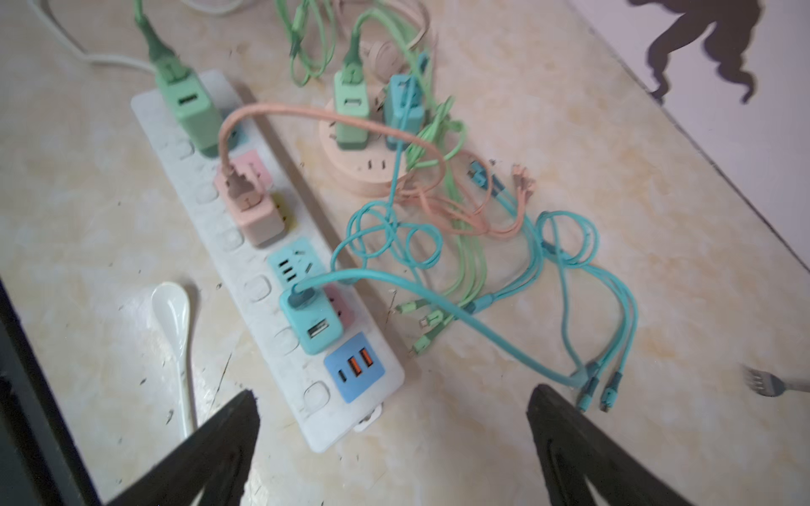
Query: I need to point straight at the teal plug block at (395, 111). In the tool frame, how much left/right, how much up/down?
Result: Right by 0.4 cm / up by 7.2 cm
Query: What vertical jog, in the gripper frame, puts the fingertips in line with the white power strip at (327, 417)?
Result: Down by 10.4 cm
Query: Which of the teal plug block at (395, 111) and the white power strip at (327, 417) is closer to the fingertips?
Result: The white power strip
